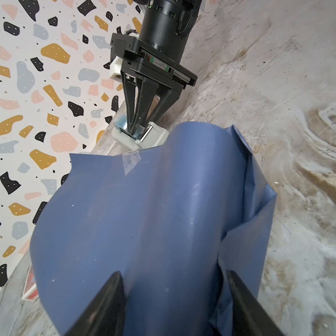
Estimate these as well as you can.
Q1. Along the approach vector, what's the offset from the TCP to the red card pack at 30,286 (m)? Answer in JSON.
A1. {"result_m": 0.128}

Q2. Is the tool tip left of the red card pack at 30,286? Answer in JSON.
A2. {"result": false}

